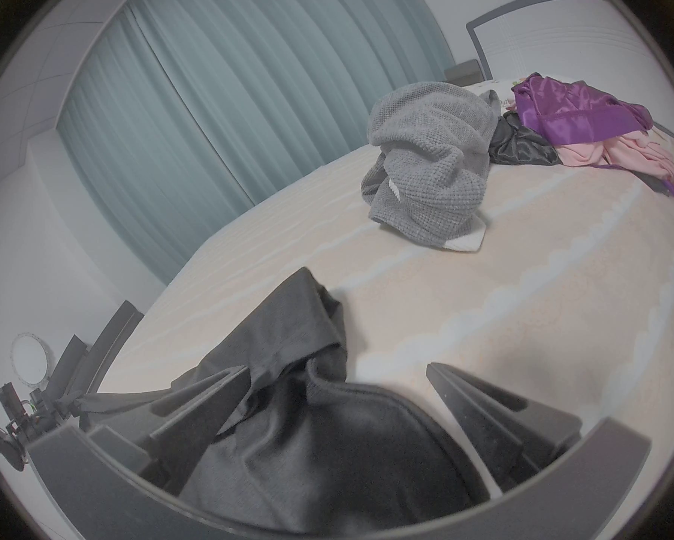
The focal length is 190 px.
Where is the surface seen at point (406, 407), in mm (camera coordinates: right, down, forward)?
(30, 59, 70)

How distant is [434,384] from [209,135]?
5.318ft

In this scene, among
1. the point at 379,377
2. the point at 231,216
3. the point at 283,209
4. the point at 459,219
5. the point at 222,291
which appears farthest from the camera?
the point at 231,216

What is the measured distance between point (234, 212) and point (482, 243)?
159.8 cm

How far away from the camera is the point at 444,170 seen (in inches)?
4.39

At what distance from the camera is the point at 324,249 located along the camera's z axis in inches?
8.78

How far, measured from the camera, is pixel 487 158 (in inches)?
7.05

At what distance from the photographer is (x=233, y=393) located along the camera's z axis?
0.07 m

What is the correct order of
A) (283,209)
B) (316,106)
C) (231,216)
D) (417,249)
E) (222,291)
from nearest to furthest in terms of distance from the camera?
(417,249)
(222,291)
(283,209)
(316,106)
(231,216)

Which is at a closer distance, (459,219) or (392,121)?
(459,219)

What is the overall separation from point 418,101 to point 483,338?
9.21 inches

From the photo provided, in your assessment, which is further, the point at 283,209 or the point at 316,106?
the point at 316,106

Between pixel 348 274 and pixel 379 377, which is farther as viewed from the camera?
pixel 348 274

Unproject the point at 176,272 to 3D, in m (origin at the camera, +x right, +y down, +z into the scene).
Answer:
(-1.747, 0.025, 1.734)

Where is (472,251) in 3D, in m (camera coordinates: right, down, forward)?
(0.098, -0.014, 0.122)

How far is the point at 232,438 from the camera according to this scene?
0.08 m

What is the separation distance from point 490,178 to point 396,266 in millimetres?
172

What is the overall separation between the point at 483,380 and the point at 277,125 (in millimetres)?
1424

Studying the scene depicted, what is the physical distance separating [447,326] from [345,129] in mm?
1324

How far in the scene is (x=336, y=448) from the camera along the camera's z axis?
6.7cm

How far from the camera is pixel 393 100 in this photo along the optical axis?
0.18 meters

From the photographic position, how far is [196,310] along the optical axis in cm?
29.6

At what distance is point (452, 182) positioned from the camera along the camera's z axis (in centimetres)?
11.4
